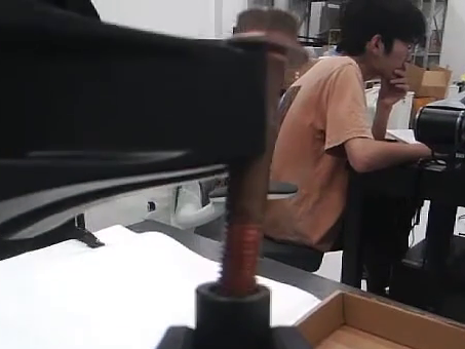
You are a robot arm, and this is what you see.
<question>Is the breadth of the sleeve located at 346,123 smaller than 0.23 feet?</question>
<answer>no</answer>
